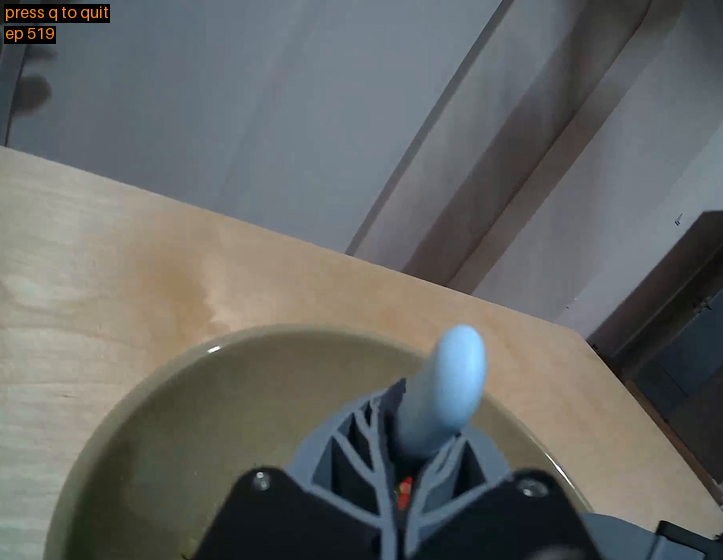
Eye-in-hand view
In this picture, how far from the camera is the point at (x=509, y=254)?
About 6.3 ft.
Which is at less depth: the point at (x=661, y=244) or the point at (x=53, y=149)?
The point at (x=53, y=149) sits closer.
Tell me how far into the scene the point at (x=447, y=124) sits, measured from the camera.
The camera is 5.3 ft from the point at (x=447, y=124).
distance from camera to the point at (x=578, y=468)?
It's roughly 1.2 ft from the lens.
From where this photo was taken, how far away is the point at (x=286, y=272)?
It's about 1.3 ft away.
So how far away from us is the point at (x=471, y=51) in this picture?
The depth is 4.8 ft.
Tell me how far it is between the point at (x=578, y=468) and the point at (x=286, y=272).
1.2 ft
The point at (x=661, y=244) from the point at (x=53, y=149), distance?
Roughly 12.4 ft.
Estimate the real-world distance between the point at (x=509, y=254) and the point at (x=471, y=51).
approx 3.2 ft
